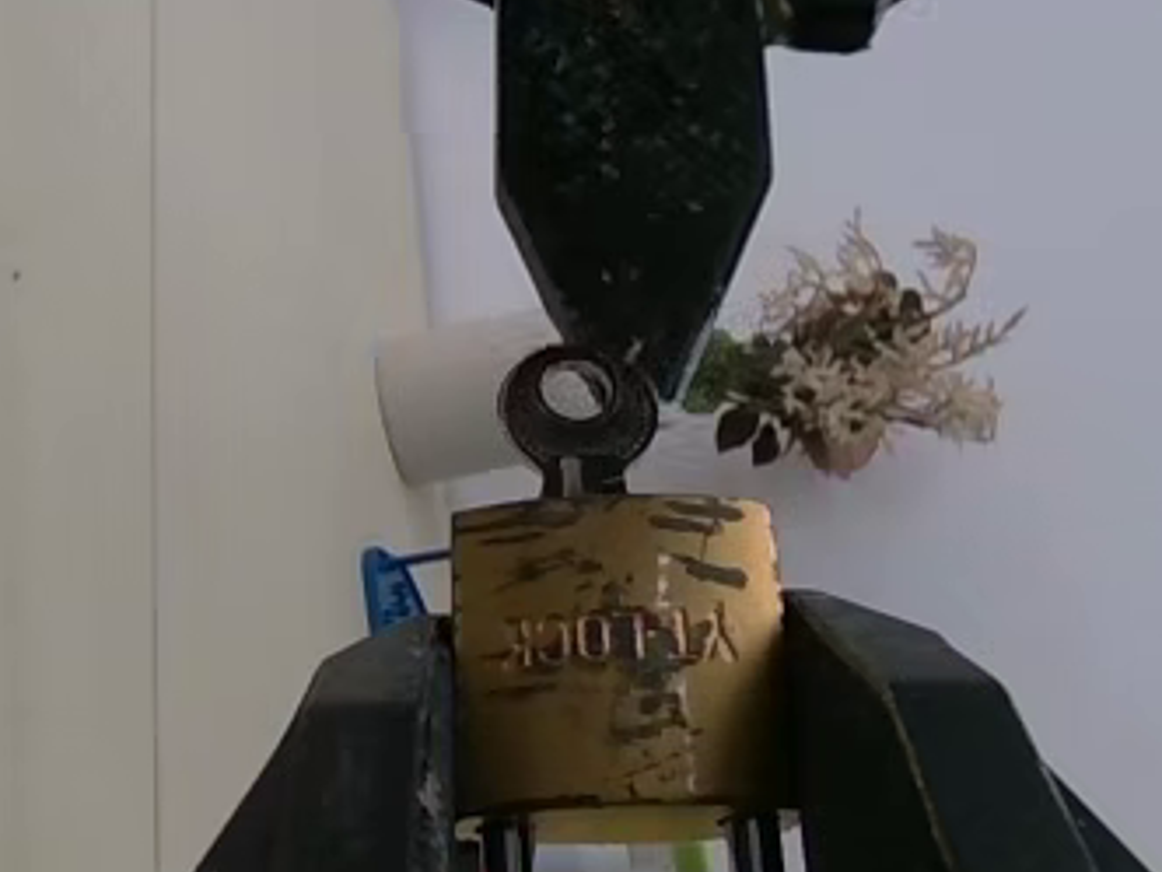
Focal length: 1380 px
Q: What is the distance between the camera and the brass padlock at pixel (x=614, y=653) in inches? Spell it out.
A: Four inches
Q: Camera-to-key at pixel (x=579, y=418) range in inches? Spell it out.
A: Four inches
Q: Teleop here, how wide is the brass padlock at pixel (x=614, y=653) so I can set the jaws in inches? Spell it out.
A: One inch
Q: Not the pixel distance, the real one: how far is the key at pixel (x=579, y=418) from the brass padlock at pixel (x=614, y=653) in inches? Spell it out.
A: One inch
